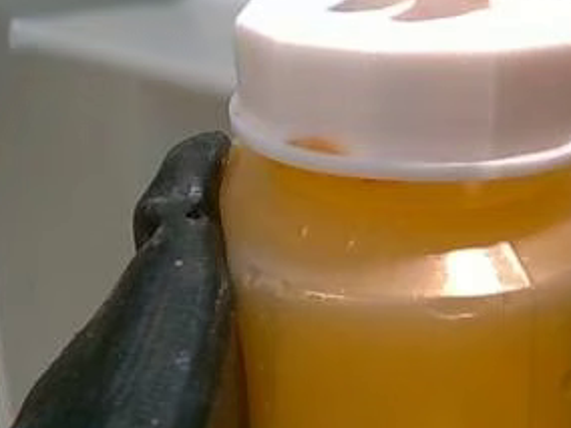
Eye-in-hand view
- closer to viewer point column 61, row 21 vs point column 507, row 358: Point column 507, row 358
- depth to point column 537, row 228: 0.064 m
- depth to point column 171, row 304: 0.067 m
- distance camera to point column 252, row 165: 0.073 m
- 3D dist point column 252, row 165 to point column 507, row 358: 0.028 m
